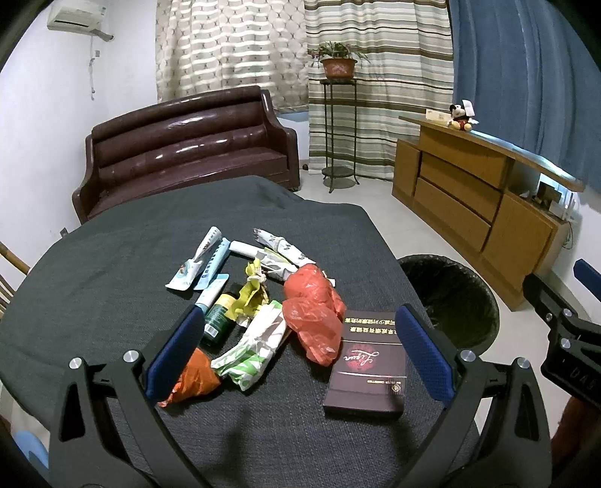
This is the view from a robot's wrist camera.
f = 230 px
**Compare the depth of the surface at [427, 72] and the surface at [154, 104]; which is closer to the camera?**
the surface at [427, 72]

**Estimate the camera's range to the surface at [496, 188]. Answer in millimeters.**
771mm

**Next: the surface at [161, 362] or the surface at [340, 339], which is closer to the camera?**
the surface at [161, 362]

